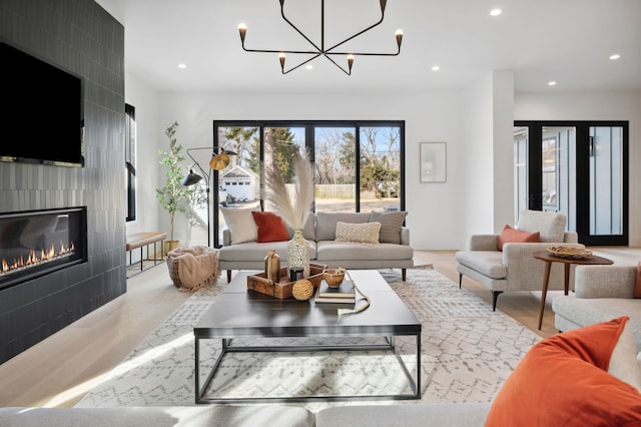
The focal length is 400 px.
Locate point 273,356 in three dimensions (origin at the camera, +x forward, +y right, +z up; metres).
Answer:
(2.45, -0.29, -0.88)

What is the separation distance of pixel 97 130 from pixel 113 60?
0.83 m

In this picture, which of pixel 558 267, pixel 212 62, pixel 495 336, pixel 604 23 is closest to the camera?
pixel 495 336

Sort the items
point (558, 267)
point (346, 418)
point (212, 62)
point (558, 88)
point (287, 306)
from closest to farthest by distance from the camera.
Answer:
1. point (346, 418)
2. point (287, 306)
3. point (558, 267)
4. point (212, 62)
5. point (558, 88)

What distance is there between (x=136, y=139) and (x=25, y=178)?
3.55 m

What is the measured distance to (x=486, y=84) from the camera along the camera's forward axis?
596cm

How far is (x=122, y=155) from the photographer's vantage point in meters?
4.08

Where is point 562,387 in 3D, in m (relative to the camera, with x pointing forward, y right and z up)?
(0.64, 0.39, -0.28)

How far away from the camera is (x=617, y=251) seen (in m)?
6.74

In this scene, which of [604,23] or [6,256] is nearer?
[6,256]

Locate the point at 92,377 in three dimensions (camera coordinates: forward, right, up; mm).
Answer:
(2205, -1269, -912)

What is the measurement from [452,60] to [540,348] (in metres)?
5.34

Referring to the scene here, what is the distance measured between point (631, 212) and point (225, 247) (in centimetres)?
727

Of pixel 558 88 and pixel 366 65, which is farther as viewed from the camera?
pixel 558 88

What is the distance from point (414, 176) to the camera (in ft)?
23.2

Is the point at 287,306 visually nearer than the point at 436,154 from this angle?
Yes

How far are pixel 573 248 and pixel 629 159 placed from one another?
5842 millimetres

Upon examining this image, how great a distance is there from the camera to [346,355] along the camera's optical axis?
2449 mm

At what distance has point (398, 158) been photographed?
713cm

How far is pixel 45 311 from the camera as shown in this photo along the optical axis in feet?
9.39

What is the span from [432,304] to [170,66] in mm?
4657

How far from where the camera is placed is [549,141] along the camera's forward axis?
723cm

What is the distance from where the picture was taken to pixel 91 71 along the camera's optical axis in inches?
137
